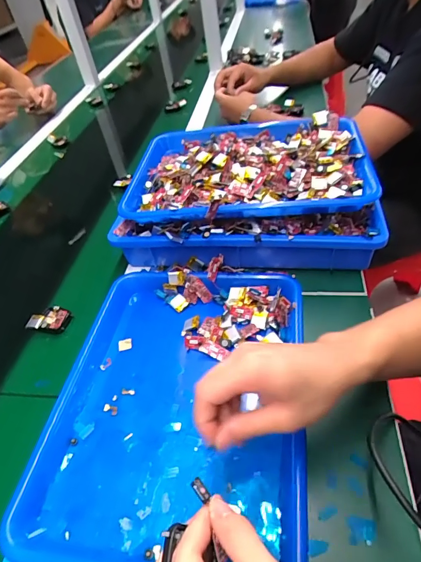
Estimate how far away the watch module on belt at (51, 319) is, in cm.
51.8
